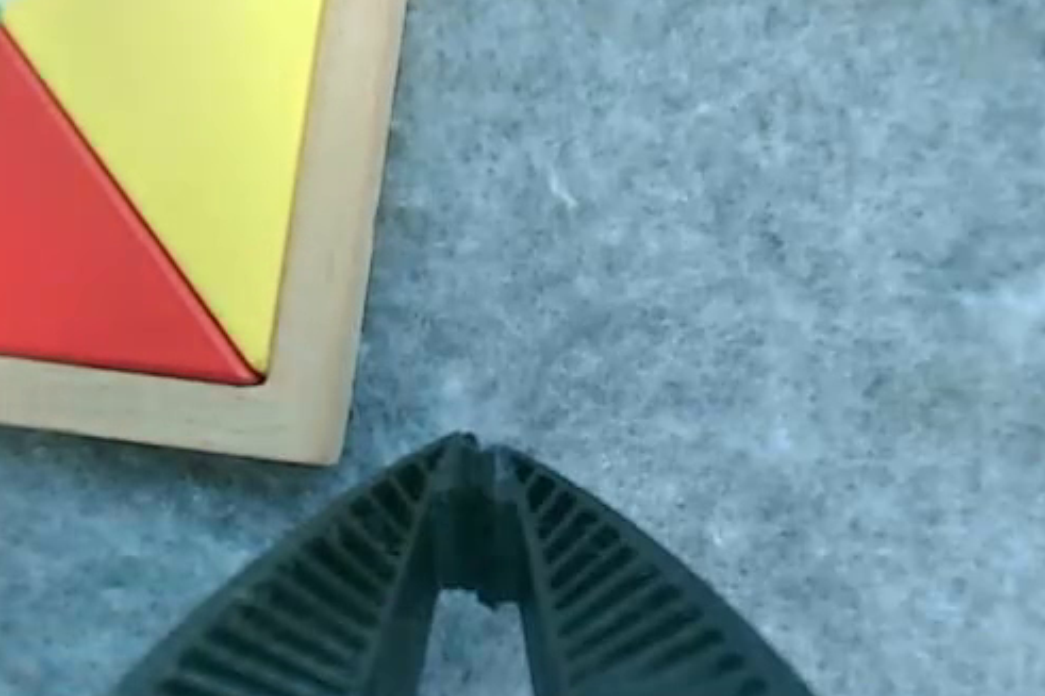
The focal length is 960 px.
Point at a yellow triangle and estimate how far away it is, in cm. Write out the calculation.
Position in the image: (169, 32)
Endpoints: (7, 24), (310, 71)
Size in pixels = √((310 - 7)² + (71 - 24)²) = 307 px
Real size ≈ 4.6 cm
Distance from the camera = focal length · real size / size in pixels = 960 · 4.6 / 307 = 14.4 cm
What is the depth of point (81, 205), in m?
0.137
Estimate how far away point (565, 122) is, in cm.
14.2
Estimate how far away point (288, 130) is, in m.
0.136
